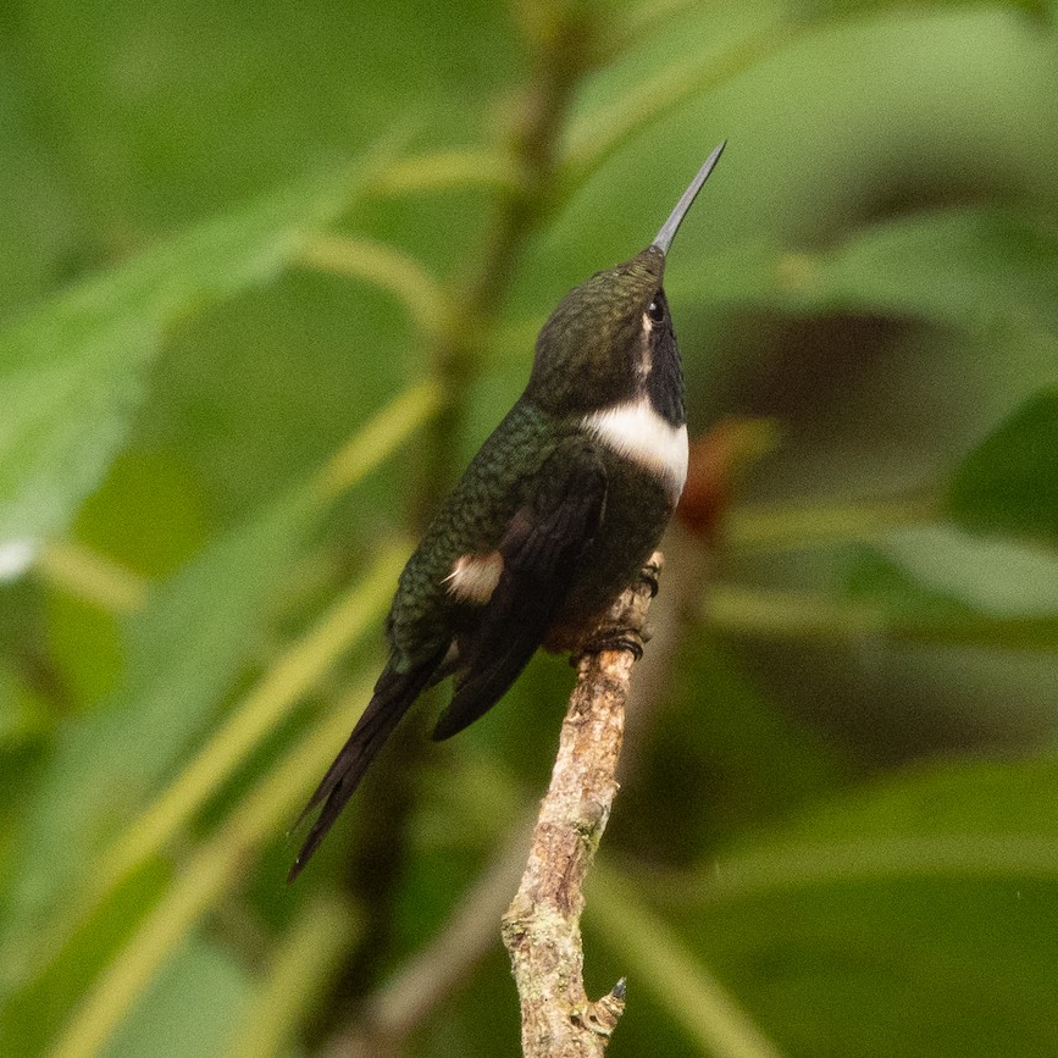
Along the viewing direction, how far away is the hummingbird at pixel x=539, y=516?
19.9 cm.
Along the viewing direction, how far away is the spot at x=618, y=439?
19.9 cm.
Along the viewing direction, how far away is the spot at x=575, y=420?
20.2 cm.
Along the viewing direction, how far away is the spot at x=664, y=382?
19.9 cm.
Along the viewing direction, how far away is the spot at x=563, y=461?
20.0 cm.
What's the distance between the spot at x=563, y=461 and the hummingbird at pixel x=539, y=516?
0.5 cm.
